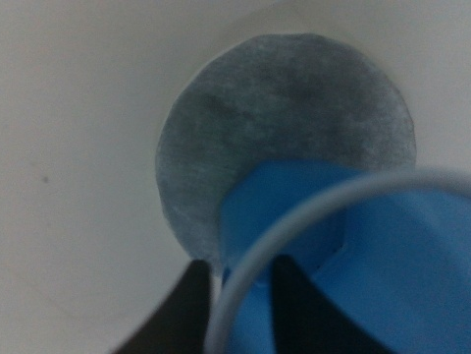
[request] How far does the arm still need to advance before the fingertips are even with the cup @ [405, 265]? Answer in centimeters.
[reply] 4.2
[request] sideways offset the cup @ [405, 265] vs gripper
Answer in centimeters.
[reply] 6.2 to the right
